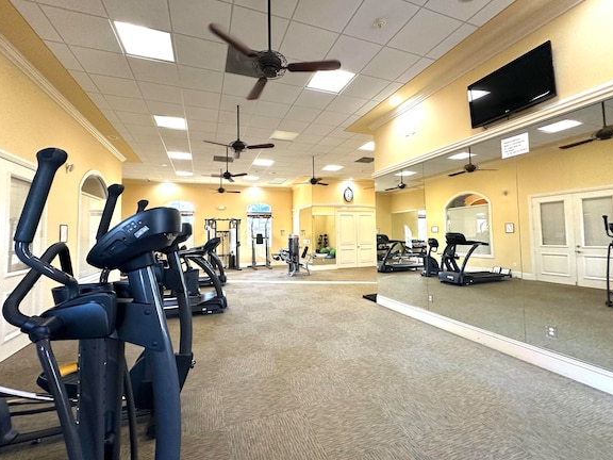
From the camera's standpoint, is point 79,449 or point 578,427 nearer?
point 79,449

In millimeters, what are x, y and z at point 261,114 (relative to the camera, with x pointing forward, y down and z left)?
(5153, -2062, 807)

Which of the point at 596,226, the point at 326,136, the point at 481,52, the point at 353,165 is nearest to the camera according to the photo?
the point at 596,226

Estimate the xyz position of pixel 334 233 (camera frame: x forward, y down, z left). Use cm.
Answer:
(1137, 12, -108)

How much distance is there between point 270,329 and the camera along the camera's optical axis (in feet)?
13.7

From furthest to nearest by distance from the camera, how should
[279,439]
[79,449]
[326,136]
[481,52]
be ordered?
[326,136] > [481,52] > [279,439] > [79,449]

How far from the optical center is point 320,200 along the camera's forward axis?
11.0 meters

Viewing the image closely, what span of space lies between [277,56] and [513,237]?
3595 millimetres

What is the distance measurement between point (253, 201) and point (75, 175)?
748 cm

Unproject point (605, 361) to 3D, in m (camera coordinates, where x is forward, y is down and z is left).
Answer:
(2.67, 1.16, -2.64)

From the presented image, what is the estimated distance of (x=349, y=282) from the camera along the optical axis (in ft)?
26.3

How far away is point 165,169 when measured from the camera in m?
9.17

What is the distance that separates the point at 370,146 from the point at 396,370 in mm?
5526

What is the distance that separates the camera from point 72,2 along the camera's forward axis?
8.66 feet

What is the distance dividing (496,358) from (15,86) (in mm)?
6138

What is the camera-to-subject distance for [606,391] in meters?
2.51

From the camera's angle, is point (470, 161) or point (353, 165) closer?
point (470, 161)

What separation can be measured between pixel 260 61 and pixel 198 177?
8.18m

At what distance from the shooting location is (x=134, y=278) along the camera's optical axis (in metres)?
1.13

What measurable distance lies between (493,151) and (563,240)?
1.25m

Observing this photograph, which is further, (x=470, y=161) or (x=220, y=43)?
(x=470, y=161)

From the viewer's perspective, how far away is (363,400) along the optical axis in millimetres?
2422

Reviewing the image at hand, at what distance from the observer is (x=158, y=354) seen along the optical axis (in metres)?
1.11
